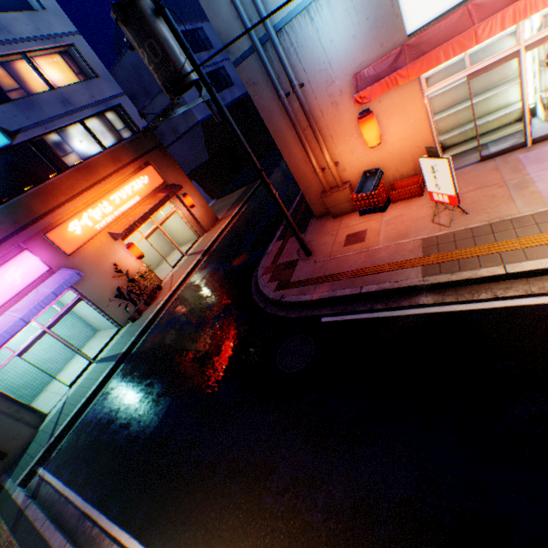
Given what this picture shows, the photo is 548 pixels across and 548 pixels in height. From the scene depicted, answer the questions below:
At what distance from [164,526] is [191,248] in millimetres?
14457

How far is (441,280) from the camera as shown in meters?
5.68

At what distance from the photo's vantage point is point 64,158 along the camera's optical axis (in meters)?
13.0

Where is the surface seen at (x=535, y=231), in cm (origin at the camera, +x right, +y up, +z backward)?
(512, 83, -536)

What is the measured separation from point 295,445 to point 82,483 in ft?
20.7

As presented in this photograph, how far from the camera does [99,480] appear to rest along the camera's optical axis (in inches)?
273

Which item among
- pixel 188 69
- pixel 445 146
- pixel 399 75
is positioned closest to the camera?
pixel 188 69

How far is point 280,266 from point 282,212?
6.91 ft

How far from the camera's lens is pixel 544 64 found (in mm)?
7457

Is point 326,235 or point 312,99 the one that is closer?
point 312,99

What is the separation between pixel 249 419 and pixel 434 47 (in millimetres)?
9196

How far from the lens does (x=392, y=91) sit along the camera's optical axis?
24.4ft

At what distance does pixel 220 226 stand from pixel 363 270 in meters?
12.6

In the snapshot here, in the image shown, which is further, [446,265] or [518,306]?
[446,265]

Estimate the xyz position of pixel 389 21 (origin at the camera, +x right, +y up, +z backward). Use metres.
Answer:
(2.76, 6.04, -6.57)

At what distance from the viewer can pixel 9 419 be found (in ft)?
31.6

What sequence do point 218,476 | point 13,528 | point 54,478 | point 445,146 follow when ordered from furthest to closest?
point 445,146 > point 54,478 > point 13,528 > point 218,476

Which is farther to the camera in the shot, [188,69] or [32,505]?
[32,505]

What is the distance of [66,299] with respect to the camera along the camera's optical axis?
13.7 meters

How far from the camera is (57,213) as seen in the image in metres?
11.9

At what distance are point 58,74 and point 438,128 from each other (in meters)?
17.4

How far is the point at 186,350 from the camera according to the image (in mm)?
9328

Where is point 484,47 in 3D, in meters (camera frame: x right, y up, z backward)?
(5.56, 5.99, -7.25)
